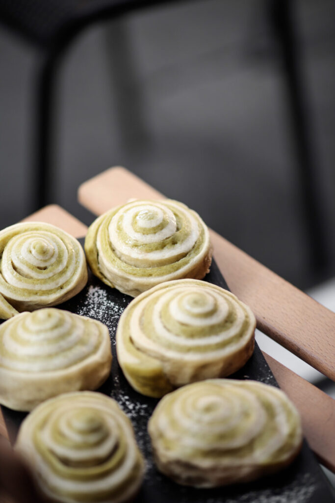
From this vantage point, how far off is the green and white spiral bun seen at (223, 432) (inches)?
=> 15.7 in
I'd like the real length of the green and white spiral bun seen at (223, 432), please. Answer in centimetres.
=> 7.2 cm
